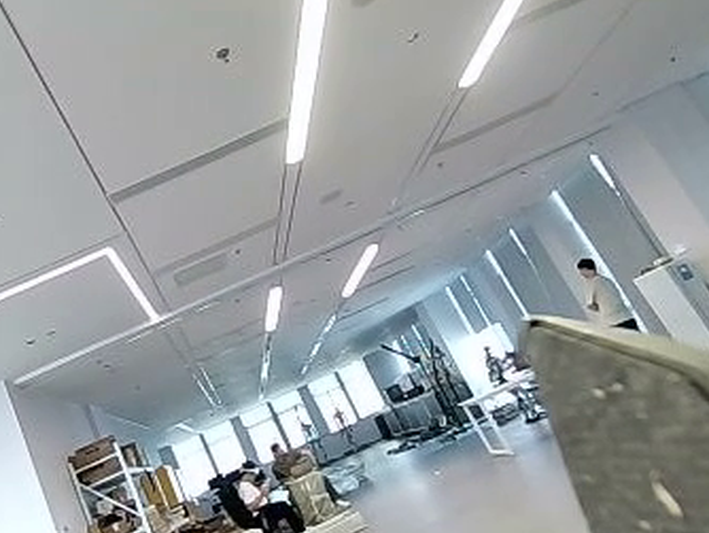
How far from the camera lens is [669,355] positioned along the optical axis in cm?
6.8

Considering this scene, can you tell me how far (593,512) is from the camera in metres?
0.08

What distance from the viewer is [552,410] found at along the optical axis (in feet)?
0.28

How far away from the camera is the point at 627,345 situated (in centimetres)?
7.3

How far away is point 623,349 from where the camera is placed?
0.239 feet
